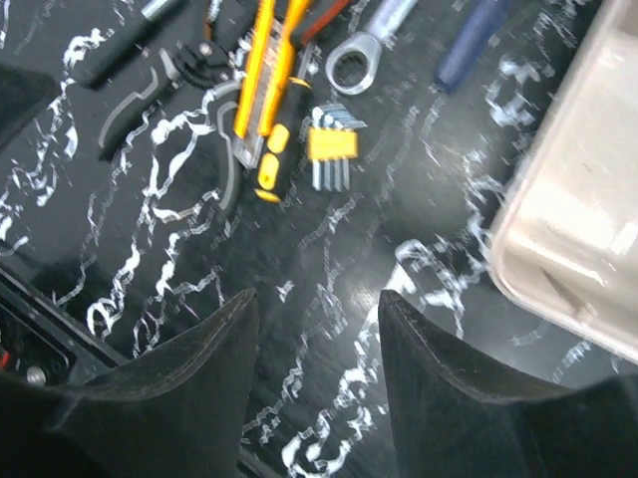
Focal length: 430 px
The wrench lies to the gripper's right.
